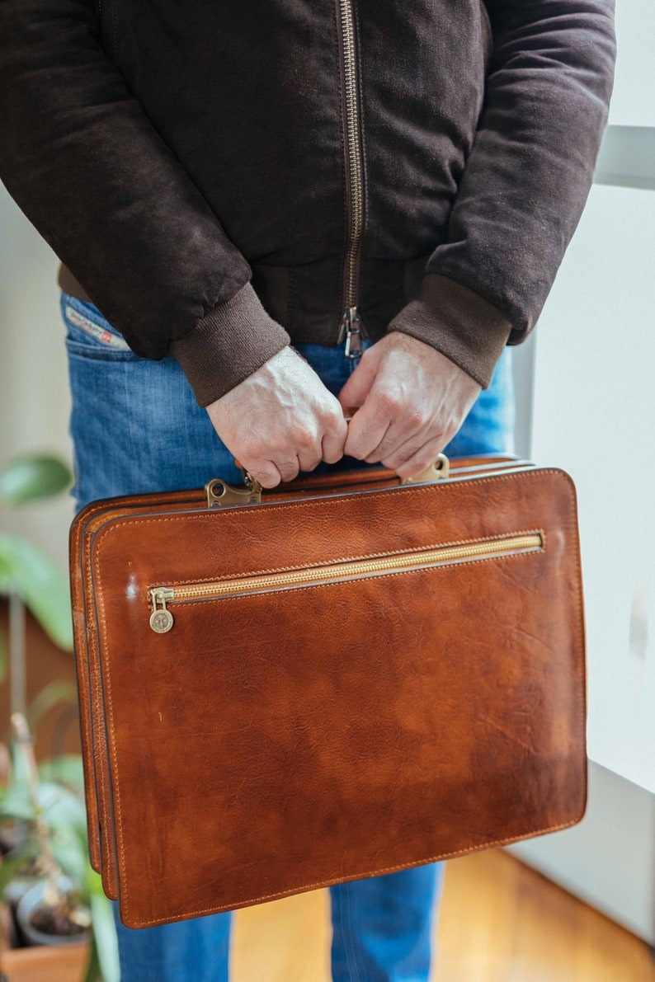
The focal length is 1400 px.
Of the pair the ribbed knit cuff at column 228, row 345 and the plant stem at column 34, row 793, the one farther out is the plant stem.
